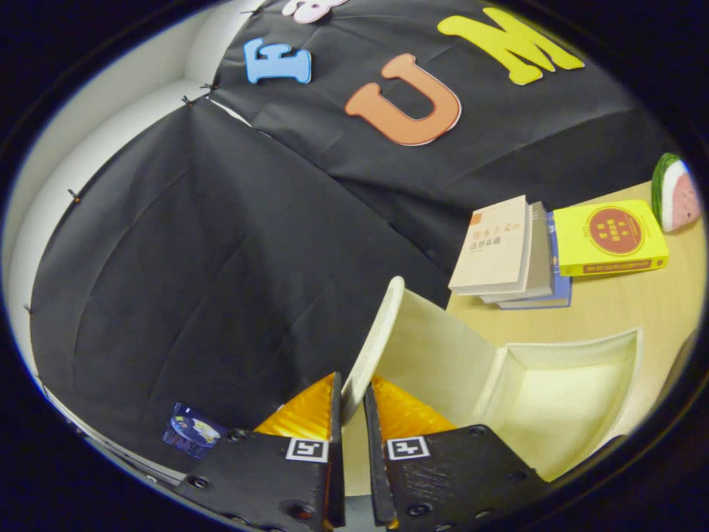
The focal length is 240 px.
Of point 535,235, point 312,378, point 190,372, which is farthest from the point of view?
point 312,378

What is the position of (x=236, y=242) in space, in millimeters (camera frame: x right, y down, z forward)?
(-407, -94, 750)

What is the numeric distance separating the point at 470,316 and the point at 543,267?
23.7 centimetres

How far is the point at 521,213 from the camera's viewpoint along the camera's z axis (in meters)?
0.45

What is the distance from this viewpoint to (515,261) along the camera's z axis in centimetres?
39.0

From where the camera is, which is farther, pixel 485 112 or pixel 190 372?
pixel 190 372

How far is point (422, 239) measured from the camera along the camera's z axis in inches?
37.85

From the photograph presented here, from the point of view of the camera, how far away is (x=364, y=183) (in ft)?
2.86

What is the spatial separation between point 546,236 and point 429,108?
0.52 meters

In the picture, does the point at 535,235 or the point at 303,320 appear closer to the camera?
the point at 535,235

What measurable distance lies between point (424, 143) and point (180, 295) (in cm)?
98.1

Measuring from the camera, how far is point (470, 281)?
1.526 feet

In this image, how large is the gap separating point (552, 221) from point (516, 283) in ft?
0.80

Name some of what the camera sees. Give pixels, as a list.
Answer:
- storage box [564, 391]

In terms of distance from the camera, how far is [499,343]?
40.8 centimetres

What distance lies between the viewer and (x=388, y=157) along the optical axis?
74.4 centimetres

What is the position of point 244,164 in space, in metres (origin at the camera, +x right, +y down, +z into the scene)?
(-0.425, -0.451, 0.767)

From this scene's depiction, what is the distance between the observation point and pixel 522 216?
0.44m
